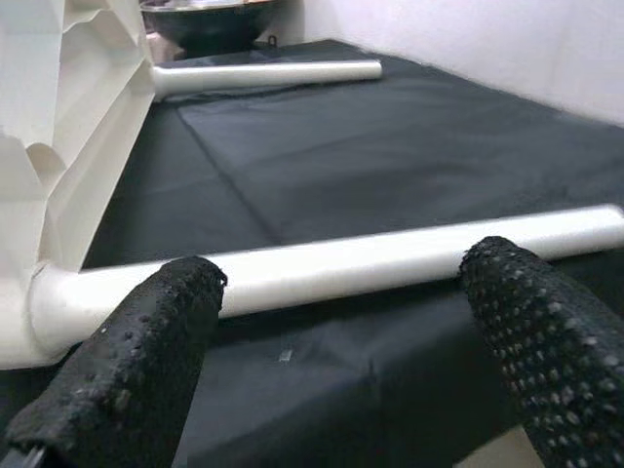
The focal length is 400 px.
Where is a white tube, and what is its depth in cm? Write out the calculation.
Pixel: (170, 80)
Opposite edges: (155, 82), (380, 75)
Apparent size = √((380 − 155)² + (82 − 75)²) = 225 px
Actual size ≈ 38.2 cm
Depth = focal length × actual size ÷ apparent size = 400 × 38.2 ÷ 225 = 67.9 cm
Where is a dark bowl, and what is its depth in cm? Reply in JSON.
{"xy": [207, 24], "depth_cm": 98.1}
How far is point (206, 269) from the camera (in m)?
0.089
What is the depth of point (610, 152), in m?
0.423
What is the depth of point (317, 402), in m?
0.206
